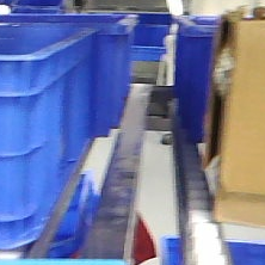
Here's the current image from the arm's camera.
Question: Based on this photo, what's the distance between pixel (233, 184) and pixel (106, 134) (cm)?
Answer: 37.3cm

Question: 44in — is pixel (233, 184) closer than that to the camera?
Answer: yes

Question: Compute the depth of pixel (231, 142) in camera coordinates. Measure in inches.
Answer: The camera is 21.6in from pixel (231, 142).

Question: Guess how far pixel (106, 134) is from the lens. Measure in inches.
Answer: It's roughly 35.4in from the lens.

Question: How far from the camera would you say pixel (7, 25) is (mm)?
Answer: I'd estimate 836mm.

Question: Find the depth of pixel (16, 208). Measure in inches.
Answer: About 18.6in from the camera.

